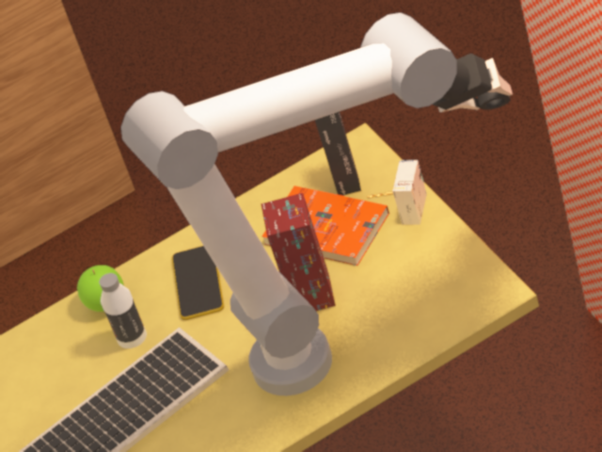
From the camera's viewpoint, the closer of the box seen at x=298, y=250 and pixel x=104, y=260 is the box seen at x=298, y=250.
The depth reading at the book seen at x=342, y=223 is 4.10 m.
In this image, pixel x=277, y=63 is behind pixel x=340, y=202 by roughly 1.48 m.
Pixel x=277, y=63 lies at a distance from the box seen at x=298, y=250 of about 1.76 m.
